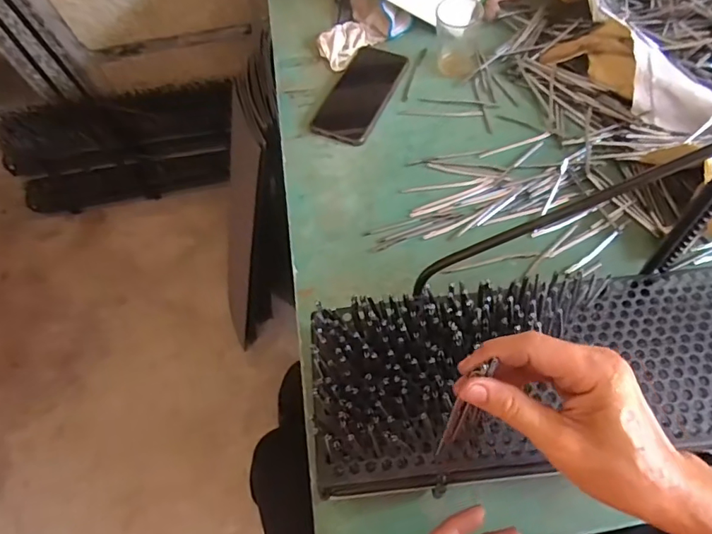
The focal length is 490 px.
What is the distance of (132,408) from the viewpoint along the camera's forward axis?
1103 mm

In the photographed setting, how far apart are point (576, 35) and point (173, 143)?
101.6 centimetres

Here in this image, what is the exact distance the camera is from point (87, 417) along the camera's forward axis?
1.112 m

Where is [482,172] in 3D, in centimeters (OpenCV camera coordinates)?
(15.1, -11.2, 57.0)

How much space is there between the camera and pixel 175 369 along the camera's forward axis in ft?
3.674

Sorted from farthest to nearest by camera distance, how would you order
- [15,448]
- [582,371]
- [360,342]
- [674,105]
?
1. [15,448]
2. [674,105]
3. [360,342]
4. [582,371]

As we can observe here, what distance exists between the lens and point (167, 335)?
114.1cm

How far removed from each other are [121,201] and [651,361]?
1.348 meters

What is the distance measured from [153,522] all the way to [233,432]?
0.214m

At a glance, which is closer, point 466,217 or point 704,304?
point 704,304

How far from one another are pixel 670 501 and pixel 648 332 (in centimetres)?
17.5

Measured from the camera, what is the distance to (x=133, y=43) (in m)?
1.145

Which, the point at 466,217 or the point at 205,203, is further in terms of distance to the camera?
the point at 205,203

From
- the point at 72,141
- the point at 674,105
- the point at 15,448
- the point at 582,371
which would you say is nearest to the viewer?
the point at 582,371

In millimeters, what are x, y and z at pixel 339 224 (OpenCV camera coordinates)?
(-18, -48, 560)

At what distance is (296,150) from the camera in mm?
616

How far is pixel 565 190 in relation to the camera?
0.546m

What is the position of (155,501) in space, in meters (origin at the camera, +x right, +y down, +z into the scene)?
(-0.400, 0.472, 1.019)

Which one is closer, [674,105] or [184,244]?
[674,105]

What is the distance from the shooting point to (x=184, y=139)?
50.92 inches

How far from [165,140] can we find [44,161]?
0.932 ft

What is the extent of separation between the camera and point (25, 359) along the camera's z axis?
118.7 cm

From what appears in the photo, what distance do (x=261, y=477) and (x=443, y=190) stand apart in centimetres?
39.7
